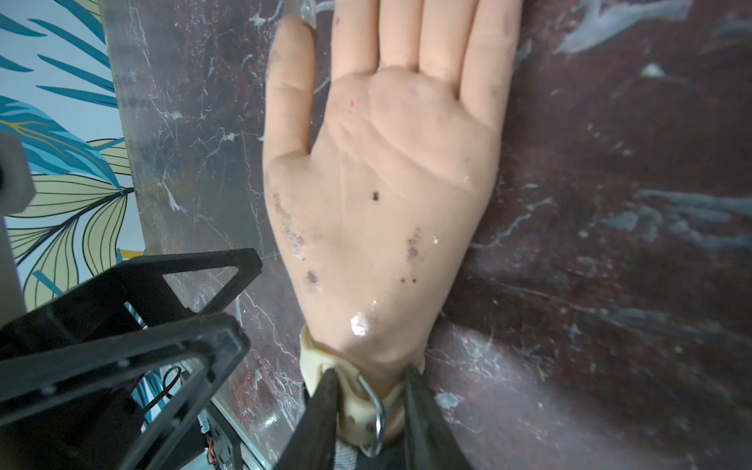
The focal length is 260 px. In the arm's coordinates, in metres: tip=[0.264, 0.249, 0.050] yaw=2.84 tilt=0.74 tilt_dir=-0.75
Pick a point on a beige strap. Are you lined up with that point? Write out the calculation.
Beige strap: at (327, 361)
Spot straight below the gripper: (371, 381)
Gap right in the picture ~ -0.011 m
Gap up in the picture ~ 0.008 m
Picture right, in the arm's axes = (cos(yaw), sin(yaw)) = (cos(2.84), sin(2.84)) = (-0.955, 0.297)
Picture up, in the arm's axes = (-sin(yaw), cos(yaw)) = (-0.297, -0.955)
Move = gap right * picture right + gap up * picture up = -0.011 * (-0.955, 0.297) + 0.008 * (-0.297, -0.955) = (0.008, -0.011) m
New position = tip + move = (0.264, 0.249) + (0.008, -0.011) = (0.272, 0.238) m
Distance to move = sqrt(0.008**2 + (-0.011)**2) = 0.014 m
Lined up (within 0.02 m)? 0.014 < 0.02, so yes
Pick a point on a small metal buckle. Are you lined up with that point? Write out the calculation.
Small metal buckle: at (372, 451)
Spot straight below the gripper: (371, 381)
Gap right in the picture ~ 0.010 m
Gap up in the picture ~ -0.012 m
Picture right, in the arm's axes = (cos(yaw), sin(yaw)) = (cos(2.84), sin(2.84)) = (-0.955, 0.297)
Picture up, in the arm's axes = (-sin(yaw), cos(yaw)) = (-0.297, -0.955)
Move = gap right * picture right + gap up * picture up = 0.010 * (-0.955, 0.297) + (-0.012) * (-0.297, -0.955) = (-0.006, 0.014) m
New position = tip + move = (0.264, 0.249) + (-0.006, 0.014) = (0.258, 0.263) m
Distance to move = sqrt((-0.006)**2 + 0.014**2) = 0.015 m
Lined up (within 0.02 m)? 0.015 < 0.02, so yes
